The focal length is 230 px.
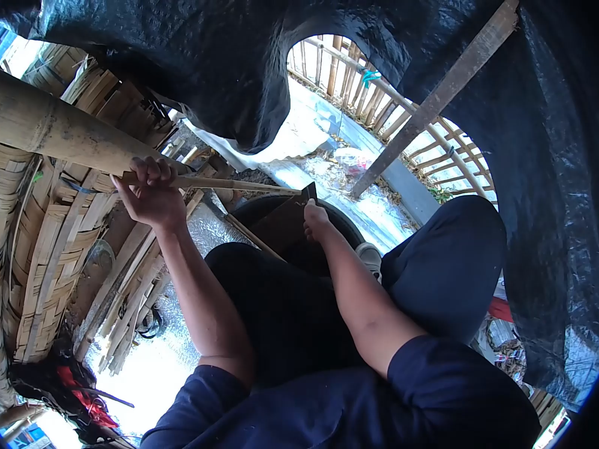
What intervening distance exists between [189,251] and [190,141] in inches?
42.62

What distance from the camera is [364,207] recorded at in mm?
1088

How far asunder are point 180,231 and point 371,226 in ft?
2.950

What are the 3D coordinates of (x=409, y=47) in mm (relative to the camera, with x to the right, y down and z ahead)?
(312, -473, 430)

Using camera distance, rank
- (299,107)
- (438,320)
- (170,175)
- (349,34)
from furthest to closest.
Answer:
(299,107) > (349,34) > (170,175) > (438,320)

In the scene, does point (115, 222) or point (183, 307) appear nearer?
point (183, 307)

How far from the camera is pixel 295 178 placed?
1031mm

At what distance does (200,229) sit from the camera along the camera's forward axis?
53.1 centimetres

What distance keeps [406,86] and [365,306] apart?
0.627 meters

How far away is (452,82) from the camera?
393mm

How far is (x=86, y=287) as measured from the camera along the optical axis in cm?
49.3

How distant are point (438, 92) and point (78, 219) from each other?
931 mm

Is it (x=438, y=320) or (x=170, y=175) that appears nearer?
(x=438, y=320)

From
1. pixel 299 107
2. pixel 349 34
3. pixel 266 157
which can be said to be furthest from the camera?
pixel 299 107

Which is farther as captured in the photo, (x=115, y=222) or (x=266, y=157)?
(x=266, y=157)

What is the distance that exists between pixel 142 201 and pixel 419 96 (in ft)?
2.478

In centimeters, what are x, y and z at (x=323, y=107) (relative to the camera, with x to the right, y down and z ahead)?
(13.7, -61.0, 108.8)

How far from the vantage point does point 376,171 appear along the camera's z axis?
85.4 centimetres

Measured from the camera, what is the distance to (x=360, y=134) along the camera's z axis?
3.595 feet

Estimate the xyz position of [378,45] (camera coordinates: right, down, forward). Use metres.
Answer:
(0.267, -0.565, 0.536)

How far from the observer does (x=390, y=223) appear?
111.5 centimetres

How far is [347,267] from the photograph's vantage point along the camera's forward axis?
416 mm

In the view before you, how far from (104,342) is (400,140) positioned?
3.966 feet
